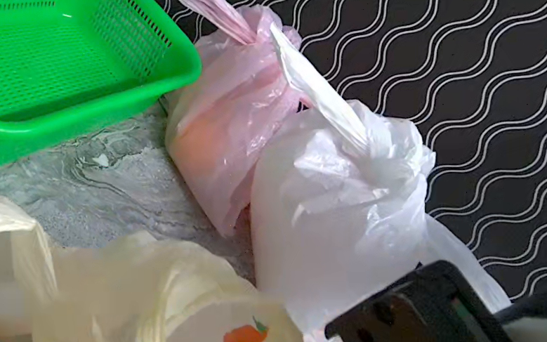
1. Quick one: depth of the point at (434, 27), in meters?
0.71 meters
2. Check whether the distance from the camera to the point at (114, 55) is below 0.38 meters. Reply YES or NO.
NO
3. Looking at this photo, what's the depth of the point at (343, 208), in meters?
0.49 meters
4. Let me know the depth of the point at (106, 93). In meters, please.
0.62 meters
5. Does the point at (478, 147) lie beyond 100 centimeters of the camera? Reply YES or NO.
NO
